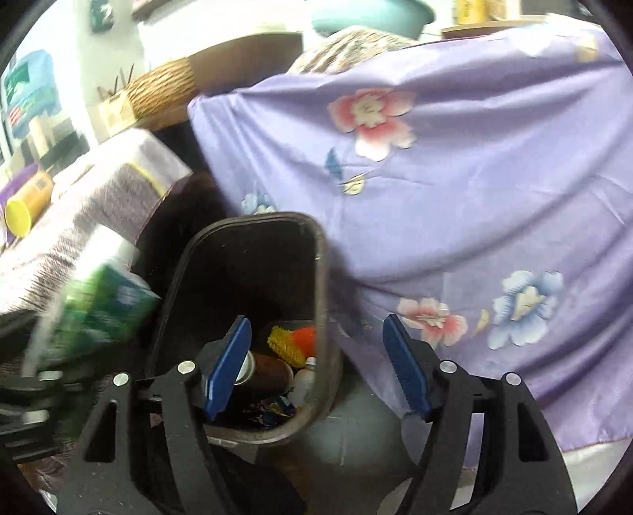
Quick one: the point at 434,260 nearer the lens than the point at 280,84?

Yep

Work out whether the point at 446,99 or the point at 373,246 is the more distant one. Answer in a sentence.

The point at 373,246 is more distant.

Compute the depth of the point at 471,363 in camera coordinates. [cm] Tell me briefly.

About 29.9 centimetres from the camera.

